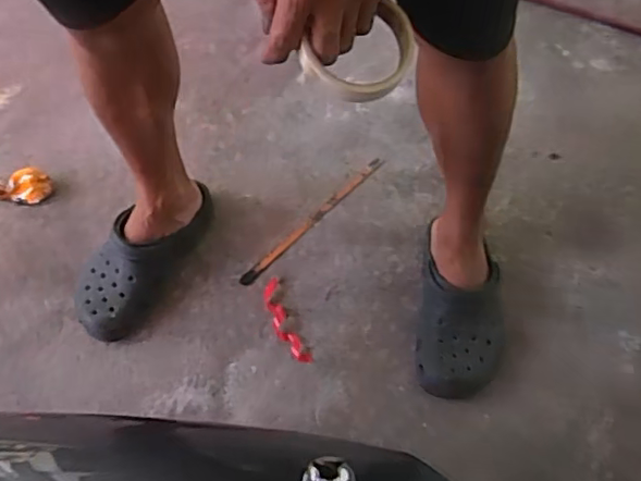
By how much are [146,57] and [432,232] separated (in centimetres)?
46.5

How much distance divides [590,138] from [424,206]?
1.034 feet

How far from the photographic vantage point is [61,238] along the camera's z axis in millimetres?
991

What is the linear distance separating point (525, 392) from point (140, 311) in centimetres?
55.9

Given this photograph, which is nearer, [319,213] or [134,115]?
[134,115]

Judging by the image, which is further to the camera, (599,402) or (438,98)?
(599,402)

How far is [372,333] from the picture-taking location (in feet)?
2.977

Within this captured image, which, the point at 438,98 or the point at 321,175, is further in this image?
the point at 321,175

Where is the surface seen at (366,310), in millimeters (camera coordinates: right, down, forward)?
(67, 103, 924)

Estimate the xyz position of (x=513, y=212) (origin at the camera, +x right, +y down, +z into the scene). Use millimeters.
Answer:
(314, -45, 1028)

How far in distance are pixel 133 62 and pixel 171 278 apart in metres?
0.365

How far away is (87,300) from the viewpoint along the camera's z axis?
0.897 m

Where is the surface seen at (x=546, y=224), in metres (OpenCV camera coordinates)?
(0.356, -0.025, 0.993)

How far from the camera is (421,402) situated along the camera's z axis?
84.6 centimetres

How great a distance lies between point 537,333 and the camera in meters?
0.921

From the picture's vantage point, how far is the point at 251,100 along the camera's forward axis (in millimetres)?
1128

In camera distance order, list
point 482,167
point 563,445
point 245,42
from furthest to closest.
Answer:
point 245,42, point 563,445, point 482,167

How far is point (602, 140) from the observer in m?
1.071

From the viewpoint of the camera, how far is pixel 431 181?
104.3cm

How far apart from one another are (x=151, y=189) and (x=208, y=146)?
0.264 meters

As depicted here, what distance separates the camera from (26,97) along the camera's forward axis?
1126 mm

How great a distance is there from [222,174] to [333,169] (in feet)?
0.606

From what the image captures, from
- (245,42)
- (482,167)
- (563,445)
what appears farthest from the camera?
(245,42)
